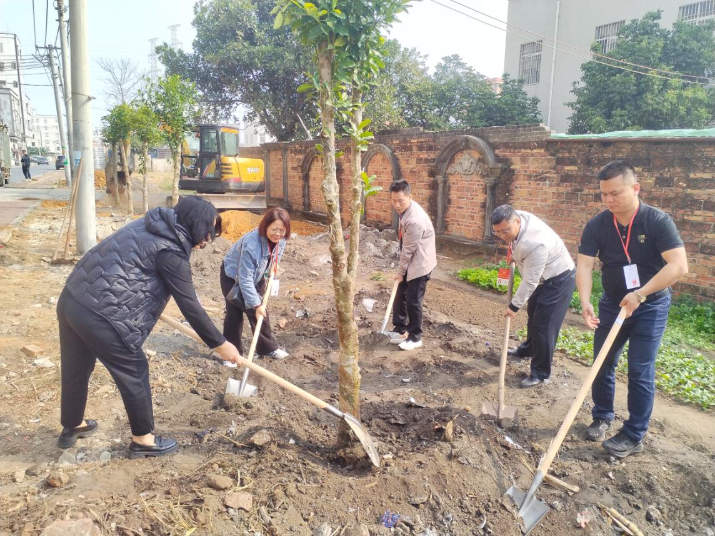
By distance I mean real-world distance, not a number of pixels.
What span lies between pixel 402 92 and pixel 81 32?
13819 mm

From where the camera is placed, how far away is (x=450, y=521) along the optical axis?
2.47 m

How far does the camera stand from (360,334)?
542 centimetres

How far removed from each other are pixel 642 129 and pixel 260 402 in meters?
15.7

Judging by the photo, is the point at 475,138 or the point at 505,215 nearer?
the point at 505,215

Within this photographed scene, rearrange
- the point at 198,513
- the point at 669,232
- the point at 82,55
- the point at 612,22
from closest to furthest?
the point at 198,513 → the point at 669,232 → the point at 82,55 → the point at 612,22

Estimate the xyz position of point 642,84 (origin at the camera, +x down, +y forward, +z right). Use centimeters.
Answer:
(-561, 1447, 872)

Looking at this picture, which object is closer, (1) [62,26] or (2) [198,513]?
(2) [198,513]

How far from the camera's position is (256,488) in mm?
2561

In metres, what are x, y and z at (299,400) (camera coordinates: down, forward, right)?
(1.09, 3.89, -0.48)

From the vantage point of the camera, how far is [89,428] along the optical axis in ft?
10.4

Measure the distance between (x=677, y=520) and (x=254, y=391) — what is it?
2.97 meters

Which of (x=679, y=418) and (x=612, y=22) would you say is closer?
(x=679, y=418)

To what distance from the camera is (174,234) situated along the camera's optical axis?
2.68 meters

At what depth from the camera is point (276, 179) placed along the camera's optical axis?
1809 cm

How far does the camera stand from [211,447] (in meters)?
3.07

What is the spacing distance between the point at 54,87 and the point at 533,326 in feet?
87.9

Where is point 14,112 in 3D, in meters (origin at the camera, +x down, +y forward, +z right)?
(-15.48, 47.19, -34.23)

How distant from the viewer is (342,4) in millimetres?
2336

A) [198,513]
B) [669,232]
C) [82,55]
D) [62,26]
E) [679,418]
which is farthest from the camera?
[62,26]

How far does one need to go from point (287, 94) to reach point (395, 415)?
63.5 feet

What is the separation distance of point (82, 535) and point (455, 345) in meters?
3.84

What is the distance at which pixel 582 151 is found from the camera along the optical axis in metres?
7.53
